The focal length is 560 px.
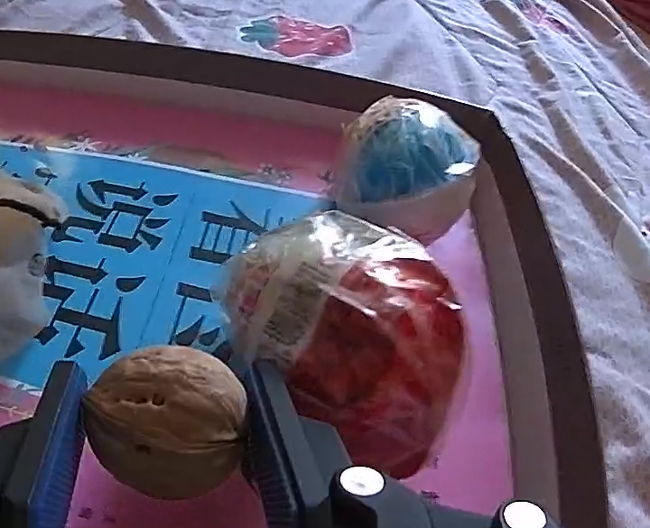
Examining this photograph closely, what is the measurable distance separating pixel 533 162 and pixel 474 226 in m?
0.089

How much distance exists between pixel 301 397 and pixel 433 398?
3.0 cm

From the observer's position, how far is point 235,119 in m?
0.251

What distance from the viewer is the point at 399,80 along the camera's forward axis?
0.322m

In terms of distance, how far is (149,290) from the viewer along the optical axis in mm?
174

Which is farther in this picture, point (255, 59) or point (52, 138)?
point (255, 59)

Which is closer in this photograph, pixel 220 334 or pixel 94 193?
pixel 220 334

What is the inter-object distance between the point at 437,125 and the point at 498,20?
1.059ft

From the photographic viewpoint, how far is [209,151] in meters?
0.232

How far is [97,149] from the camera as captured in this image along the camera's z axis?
21.8 cm

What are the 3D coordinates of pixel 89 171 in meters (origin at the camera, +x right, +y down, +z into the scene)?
(-0.094, -0.037, 0.207)

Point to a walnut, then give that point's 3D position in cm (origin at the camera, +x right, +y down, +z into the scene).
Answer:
(165, 430), at (-2.9, 3.1, 9.8)

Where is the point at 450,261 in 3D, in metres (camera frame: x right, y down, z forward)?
(0.049, -0.001, 0.213)

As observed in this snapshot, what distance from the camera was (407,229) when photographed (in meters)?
0.175

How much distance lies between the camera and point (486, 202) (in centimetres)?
23.9

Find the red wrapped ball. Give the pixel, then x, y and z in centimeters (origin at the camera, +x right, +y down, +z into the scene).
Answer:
[364, 335], at (0.9, 1.5, 11.8)

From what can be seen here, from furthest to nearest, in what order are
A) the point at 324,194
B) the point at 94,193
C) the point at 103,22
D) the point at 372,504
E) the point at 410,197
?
the point at 103,22, the point at 324,194, the point at 94,193, the point at 410,197, the point at 372,504

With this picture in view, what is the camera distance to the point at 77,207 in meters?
0.192

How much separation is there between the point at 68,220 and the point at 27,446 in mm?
125
